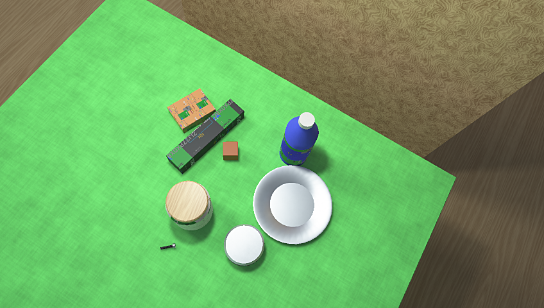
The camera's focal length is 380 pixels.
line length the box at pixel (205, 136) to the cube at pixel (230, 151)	6.6 centimetres.
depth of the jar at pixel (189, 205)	75.5 centimetres.
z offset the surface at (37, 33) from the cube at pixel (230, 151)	79.6 centimetres.
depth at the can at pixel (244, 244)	80.0 centimetres.
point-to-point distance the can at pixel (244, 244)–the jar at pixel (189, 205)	14.3 centimetres.
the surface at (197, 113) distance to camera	89.7 centimetres.
